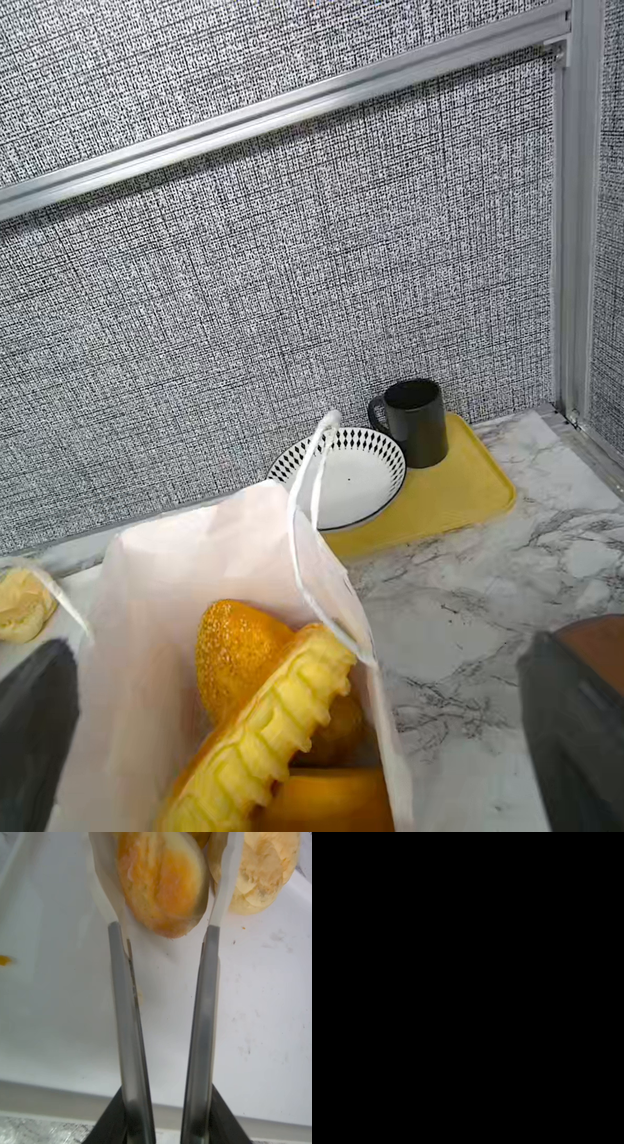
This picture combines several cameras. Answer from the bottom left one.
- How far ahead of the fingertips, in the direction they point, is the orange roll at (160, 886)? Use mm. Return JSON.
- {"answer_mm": 50}
